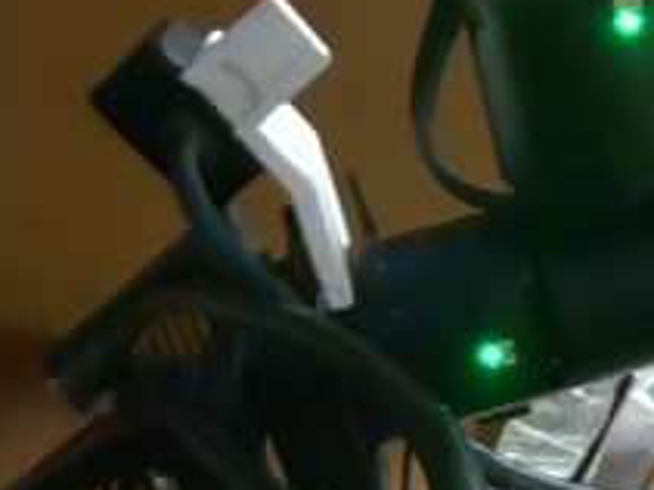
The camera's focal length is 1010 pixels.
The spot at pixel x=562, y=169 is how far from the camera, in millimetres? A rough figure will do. About 251 millimeters.
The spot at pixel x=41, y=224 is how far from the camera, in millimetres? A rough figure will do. About 898 millimeters.
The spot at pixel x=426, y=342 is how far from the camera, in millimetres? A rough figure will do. About 268 millimeters.
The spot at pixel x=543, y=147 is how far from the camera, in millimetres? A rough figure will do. About 250 millimeters.
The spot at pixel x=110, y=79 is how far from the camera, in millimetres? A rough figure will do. About 254 millimeters.
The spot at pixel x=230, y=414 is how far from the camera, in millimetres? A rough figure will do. About 238 millimeters.
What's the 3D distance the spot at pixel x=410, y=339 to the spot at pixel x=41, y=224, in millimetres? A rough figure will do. About 679 millimeters.
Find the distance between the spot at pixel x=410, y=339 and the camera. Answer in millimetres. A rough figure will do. About 268 millimeters.
